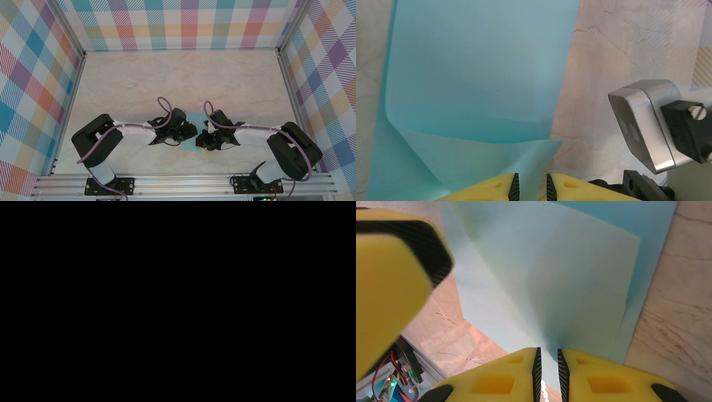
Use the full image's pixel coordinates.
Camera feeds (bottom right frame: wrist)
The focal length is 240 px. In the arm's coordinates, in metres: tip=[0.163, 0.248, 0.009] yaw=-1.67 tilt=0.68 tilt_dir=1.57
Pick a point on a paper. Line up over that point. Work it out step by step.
Paper: at (556, 256)
Spot straight below the gripper: (556, 353)
Gap right in the image: about 0.001 m
Gap up in the image: about 0.043 m
Image right, in the arm's axes = (cos(yaw), sin(yaw)) = (cos(-1.67), sin(-1.67)) = (-0.099, -0.995)
Image up, in the arm's axes = (-sin(yaw), cos(yaw)) = (0.995, -0.099)
Move = gap right * image right + gap up * image up = 0.001 * (-0.099, -0.995) + 0.043 * (0.995, -0.099) = (0.043, -0.005) m
Target = tip + move = (0.163, 0.248) + (0.043, -0.005) = (0.206, 0.243) m
Distance to move = sqrt(0.043^2 + (-0.005)^2) = 0.043 m
Lined up to begin with (within 0.02 m)? 0.043 >= 0.02, so no
